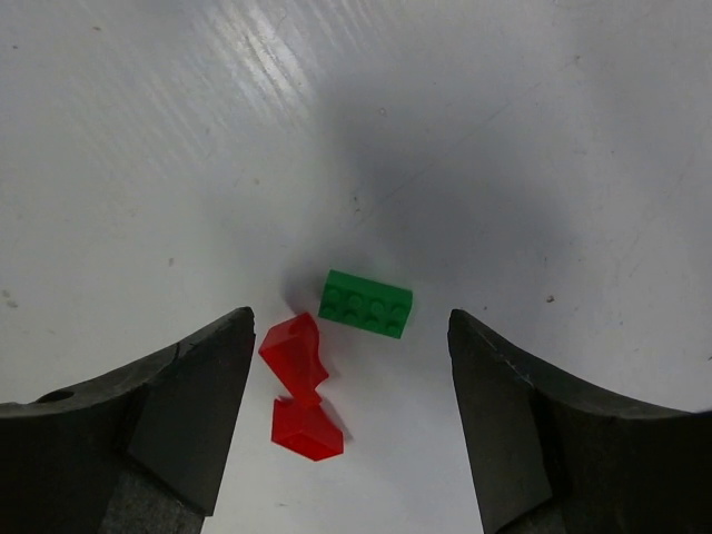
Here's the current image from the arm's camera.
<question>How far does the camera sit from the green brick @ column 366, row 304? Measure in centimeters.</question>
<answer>15.7</answer>
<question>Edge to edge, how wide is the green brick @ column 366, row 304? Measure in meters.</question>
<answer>0.018</answer>
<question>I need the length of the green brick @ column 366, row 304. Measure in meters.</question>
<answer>0.031</answer>
